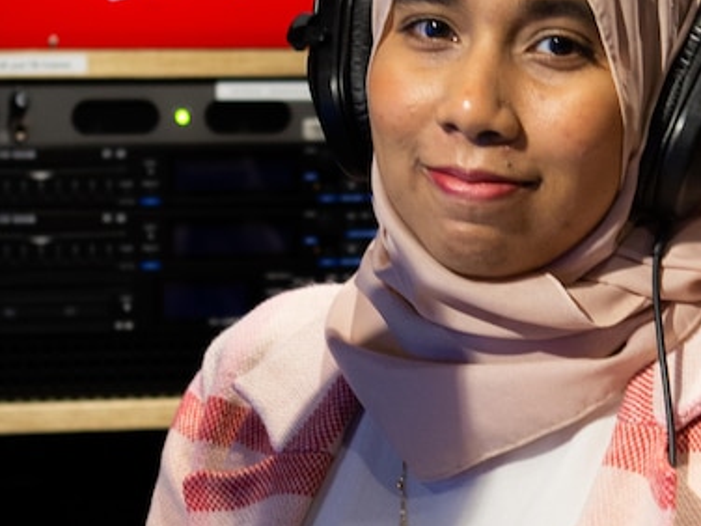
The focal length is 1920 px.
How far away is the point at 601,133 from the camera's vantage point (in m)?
1.20

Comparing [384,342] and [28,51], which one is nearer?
[384,342]

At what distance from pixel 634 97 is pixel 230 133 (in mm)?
859

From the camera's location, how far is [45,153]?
1973 mm

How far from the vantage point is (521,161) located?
1197 mm

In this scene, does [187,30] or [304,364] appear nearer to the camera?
[304,364]

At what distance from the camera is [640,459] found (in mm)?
1192

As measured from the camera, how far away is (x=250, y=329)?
1438 millimetres

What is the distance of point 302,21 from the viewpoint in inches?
54.0

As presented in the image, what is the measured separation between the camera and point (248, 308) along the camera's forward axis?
79.2 inches

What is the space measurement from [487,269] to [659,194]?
12 cm

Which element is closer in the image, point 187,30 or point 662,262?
point 662,262

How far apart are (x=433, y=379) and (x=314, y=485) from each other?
0.42ft

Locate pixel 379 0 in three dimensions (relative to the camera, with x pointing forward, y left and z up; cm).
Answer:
(131, -2, 18)

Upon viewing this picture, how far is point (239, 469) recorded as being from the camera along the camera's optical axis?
1.36 m

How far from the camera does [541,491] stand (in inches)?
49.2

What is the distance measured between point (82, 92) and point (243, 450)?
693mm

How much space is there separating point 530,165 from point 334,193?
2.77 feet

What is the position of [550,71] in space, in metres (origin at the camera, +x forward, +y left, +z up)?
(1.21, -0.13, 0.12)

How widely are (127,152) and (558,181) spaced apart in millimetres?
865

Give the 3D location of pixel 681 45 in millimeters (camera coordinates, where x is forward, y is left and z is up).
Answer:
(1244, -216, 142)
